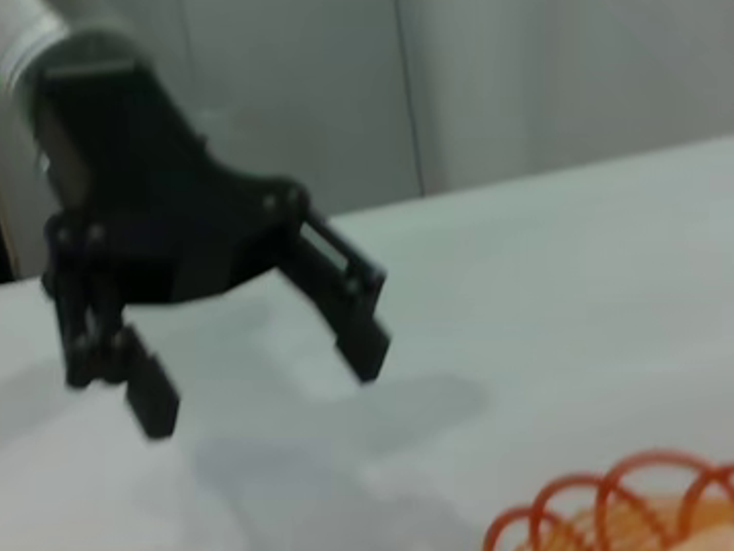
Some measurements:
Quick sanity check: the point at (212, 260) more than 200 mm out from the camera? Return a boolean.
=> true
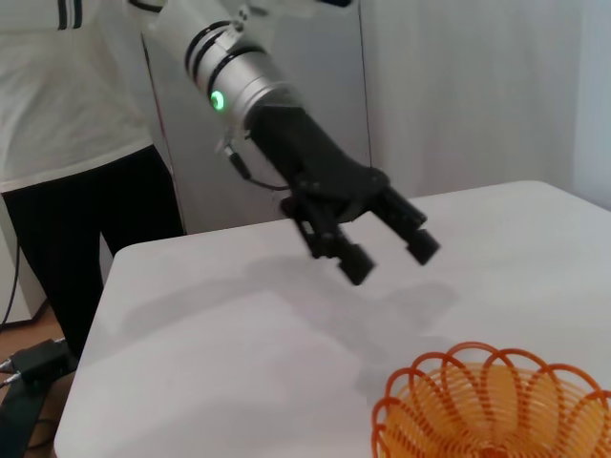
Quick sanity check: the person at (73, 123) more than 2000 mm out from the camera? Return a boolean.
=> false
